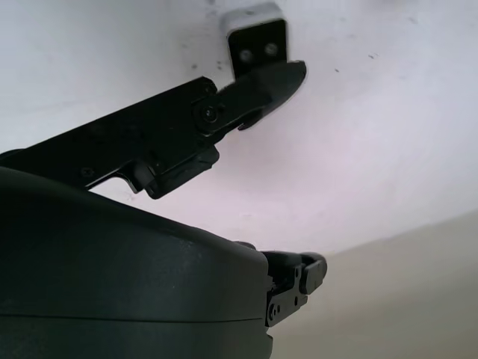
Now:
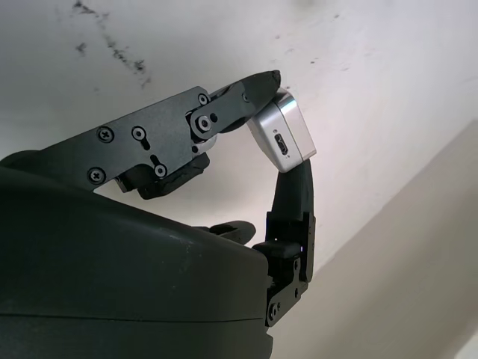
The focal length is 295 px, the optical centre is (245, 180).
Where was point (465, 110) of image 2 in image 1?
out of view
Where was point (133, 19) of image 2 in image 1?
out of view
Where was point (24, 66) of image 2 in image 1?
out of view
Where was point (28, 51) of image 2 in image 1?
out of view
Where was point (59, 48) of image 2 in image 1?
out of view
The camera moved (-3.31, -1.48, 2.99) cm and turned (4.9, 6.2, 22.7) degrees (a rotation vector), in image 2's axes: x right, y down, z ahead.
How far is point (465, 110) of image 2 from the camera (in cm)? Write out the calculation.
Same point in image 1: out of view, so can't triangulate
Depth ≈ 53.2 cm
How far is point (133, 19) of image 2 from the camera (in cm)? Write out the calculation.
Same point in image 1: out of view, so can't triangulate
Depth ≈ 14.5 cm
